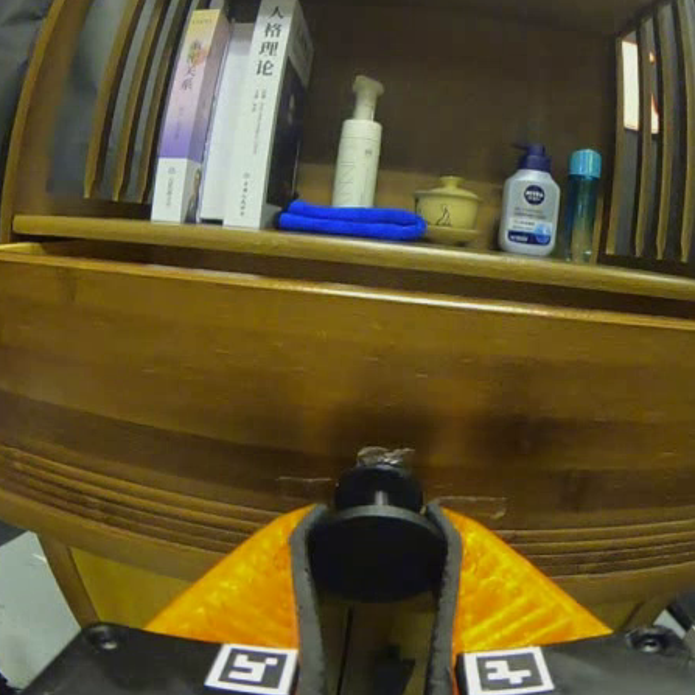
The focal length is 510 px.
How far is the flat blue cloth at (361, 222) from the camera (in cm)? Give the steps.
True size ≈ 13.4 cm
Edge pixels: (279, 215), (426, 228)
Apparent size = √((426 − 279)² + (228 − 215)²) = 148 px
Depth = focal length × true size / apparent size = 510 × 13.4 / 148 = 46.2 cm
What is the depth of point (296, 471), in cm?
17.3
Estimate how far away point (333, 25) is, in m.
0.567
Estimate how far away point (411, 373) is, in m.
0.167
